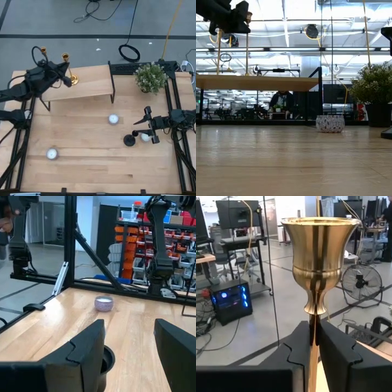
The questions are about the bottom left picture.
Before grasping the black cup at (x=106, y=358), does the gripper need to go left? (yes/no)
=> yes
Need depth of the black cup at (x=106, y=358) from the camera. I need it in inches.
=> roughly 4.6 in
